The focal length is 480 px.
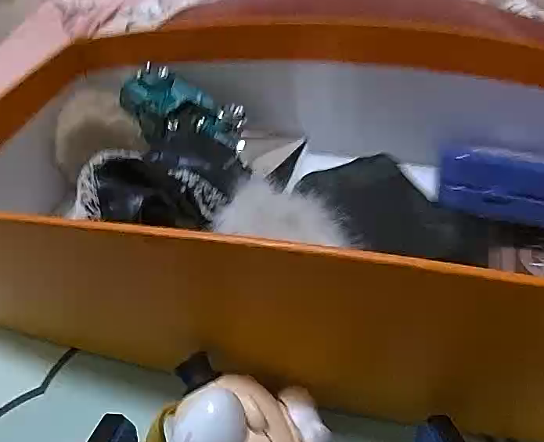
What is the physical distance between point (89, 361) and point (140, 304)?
0.054m

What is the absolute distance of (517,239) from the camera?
0.144 metres

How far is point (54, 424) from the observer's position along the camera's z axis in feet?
0.445

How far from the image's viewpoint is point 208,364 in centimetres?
12.2

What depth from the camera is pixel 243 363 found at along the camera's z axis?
0.401 feet

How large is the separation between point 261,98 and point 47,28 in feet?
3.307

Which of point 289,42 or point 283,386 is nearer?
point 283,386

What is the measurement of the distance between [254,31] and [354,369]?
0.469ft

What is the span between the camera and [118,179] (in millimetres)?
136

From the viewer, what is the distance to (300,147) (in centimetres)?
21.7

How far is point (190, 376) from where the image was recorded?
0.120 meters

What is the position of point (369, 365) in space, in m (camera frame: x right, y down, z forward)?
(0.023, 0.033, 0.106)

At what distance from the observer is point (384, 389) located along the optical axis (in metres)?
0.113

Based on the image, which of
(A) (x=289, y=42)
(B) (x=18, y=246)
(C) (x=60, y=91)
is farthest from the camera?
(C) (x=60, y=91)

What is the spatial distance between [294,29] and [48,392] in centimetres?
16.5

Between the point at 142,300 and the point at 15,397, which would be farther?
the point at 15,397

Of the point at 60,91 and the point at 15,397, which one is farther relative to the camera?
the point at 60,91

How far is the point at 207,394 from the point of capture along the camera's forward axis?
0.105m

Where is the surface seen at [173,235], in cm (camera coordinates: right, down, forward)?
(-1.9, 0.2, 9.2)

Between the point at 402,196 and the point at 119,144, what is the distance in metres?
0.114

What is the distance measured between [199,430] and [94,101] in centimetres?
16.6

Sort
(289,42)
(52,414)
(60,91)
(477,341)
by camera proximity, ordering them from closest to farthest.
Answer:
(477,341)
(52,414)
(289,42)
(60,91)

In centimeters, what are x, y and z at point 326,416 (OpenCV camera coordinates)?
(1.6, 5.6, 12.9)
